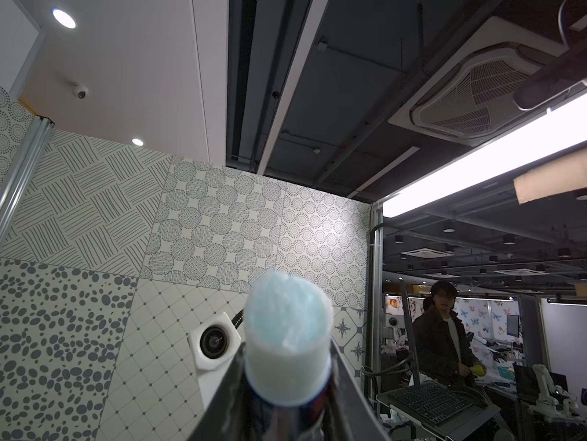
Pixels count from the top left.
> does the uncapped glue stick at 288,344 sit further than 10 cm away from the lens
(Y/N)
N
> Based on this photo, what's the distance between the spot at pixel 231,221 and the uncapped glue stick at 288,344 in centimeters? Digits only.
70.6
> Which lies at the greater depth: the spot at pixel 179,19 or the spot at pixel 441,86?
spot at pixel 441,86
